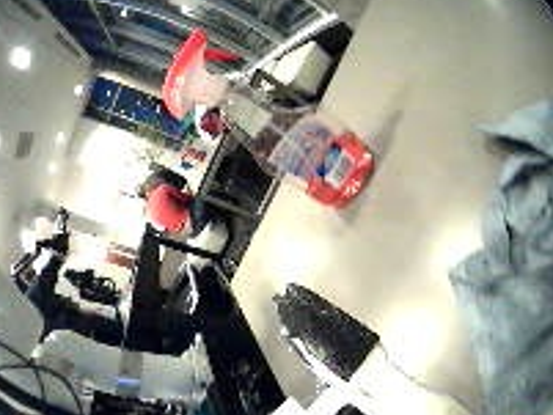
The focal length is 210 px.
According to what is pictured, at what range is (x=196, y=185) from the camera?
4.357ft

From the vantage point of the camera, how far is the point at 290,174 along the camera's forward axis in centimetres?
26.2

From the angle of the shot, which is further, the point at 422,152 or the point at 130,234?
the point at 130,234

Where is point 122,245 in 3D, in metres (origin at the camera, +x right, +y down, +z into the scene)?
(-3.820, 0.866, 4.252)

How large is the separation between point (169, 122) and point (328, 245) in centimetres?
617.1

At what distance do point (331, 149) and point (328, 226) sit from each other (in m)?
0.13

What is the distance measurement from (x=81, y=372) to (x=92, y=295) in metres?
0.88

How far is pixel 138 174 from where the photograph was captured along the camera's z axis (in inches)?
184.24

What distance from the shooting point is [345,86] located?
42.3 cm

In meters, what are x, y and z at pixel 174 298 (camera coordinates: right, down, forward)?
(-0.536, 0.474, 0.946)

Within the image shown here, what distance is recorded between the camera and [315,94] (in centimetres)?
173.3

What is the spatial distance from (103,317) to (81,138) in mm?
5729

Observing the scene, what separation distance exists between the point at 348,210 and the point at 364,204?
0.093 ft

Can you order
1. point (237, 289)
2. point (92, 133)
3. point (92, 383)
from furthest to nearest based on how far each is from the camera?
1. point (92, 133)
2. point (237, 289)
3. point (92, 383)

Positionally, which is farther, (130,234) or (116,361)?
(130,234)

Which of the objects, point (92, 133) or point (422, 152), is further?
point (92, 133)

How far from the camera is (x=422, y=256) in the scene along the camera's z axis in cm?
20.0

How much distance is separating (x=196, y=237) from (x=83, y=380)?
1884 mm

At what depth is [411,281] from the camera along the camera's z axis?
199 mm

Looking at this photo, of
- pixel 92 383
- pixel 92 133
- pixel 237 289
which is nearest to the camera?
pixel 92 383

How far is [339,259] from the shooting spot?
28.7 centimetres

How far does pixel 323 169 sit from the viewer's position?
262mm

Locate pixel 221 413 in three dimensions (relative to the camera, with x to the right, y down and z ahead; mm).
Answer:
(-84, 346, 235)
